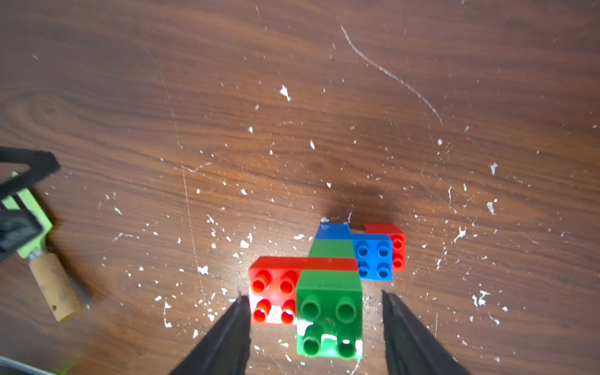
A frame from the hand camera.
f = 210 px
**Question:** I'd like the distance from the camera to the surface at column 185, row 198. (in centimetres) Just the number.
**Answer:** 24.8

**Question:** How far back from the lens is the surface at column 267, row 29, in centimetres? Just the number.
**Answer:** 22.6

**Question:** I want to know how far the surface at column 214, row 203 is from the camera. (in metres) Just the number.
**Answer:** 0.244

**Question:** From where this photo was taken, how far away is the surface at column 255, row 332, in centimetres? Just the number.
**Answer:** 24.6

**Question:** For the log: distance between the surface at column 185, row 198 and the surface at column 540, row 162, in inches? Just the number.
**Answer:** 14.6

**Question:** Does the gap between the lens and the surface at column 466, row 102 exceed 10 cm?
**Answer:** Yes.

